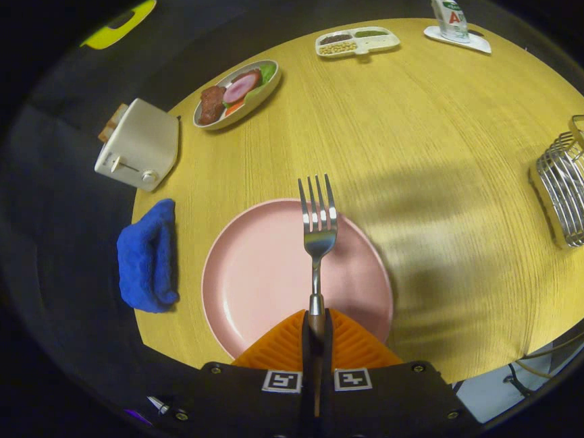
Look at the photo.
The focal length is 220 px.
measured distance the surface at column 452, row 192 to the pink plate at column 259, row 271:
0.19 m
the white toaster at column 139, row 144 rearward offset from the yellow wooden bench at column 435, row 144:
0.14 m
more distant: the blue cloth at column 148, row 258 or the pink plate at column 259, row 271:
the blue cloth
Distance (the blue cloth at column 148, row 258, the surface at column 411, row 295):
0.31 m
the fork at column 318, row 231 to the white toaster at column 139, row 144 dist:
0.37 m
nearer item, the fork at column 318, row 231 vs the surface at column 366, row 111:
the fork at column 318, row 231
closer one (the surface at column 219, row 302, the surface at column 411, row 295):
the surface at column 411, row 295
